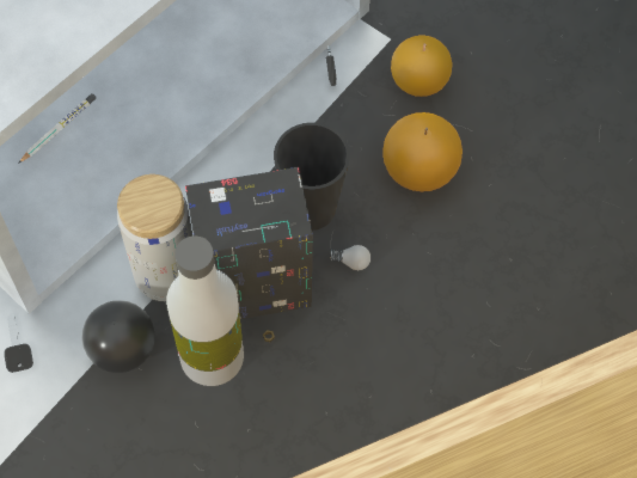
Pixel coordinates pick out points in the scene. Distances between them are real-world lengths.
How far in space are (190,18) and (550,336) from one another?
0.499 metres

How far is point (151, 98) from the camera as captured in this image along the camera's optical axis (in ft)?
4.404

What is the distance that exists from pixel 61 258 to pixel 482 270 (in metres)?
0.407

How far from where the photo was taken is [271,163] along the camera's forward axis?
133.1 centimetres

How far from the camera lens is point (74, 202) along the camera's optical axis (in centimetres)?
129.1

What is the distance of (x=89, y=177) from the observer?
1303mm

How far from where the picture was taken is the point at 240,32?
1.378m

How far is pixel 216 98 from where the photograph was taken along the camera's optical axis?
1.343 m

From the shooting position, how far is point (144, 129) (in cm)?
132.7

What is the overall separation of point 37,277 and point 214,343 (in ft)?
0.730

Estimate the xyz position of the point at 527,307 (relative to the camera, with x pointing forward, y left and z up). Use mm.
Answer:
(1267, -201, -66)

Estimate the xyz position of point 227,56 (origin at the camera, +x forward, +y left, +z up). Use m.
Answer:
(1.365, 0.094, 0.189)

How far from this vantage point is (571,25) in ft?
4.617

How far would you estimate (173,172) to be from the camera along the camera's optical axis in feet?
4.285

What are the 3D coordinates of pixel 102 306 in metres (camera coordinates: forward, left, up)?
(1.201, 0.197, -0.062)
